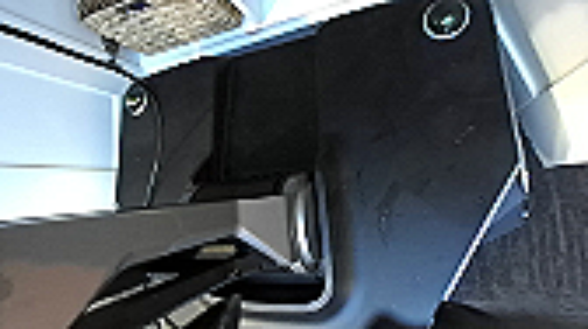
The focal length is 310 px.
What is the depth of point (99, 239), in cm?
16.4
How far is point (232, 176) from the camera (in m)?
0.512
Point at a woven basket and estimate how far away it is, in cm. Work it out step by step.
Pixel: (152, 26)
Opposite edges: (92, 28), (229, 28)
Size in the image = 229 - 92 = 137 px
Physical size ≈ 30.3 cm
Depth = focal length · physical size / size in the image = 310 · 30.3 / 137 = 68.6 cm
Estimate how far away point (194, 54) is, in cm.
79.0
